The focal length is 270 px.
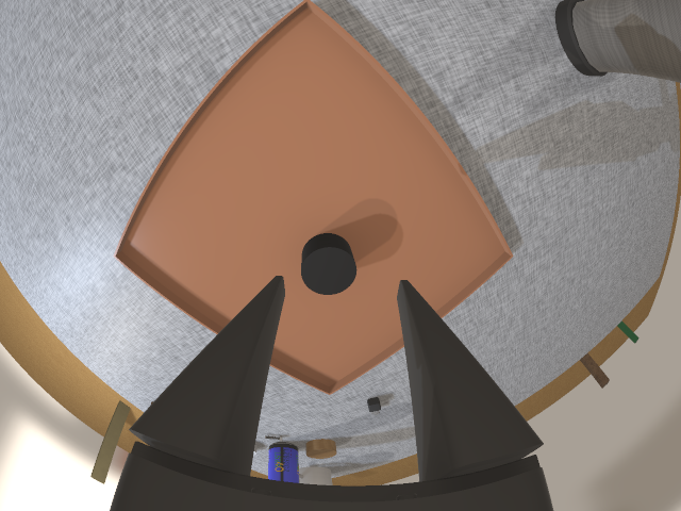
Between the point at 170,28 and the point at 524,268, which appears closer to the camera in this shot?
the point at 170,28

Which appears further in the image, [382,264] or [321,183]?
[382,264]

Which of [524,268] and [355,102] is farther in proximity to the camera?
[524,268]

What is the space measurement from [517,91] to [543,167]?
81 millimetres

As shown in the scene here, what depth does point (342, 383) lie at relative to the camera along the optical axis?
29.4cm

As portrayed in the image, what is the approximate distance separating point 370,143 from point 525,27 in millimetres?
194

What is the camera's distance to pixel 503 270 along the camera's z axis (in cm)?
25.6

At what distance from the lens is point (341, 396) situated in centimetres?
32.4

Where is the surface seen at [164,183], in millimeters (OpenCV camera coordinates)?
(-138, -56, 175)

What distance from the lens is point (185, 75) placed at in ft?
0.467

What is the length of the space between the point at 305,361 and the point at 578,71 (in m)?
0.439

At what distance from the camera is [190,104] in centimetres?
15.4

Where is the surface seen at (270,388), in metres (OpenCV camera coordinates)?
(-0.087, 0.166, 0.303)

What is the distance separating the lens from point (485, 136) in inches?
7.39

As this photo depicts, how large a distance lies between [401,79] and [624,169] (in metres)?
0.354

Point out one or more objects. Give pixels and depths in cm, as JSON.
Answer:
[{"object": "can", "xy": [283, 462], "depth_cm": 34.6}, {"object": "cylinder", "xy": [320, 448], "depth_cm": 37.0}, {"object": "plug", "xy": [374, 406], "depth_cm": 32.4}, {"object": "cap", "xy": [328, 264], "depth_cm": 19.5}, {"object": "tray", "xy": [299, 180], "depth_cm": 18.9}]

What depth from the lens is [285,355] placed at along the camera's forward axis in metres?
0.271

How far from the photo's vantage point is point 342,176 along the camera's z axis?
0.628 ft
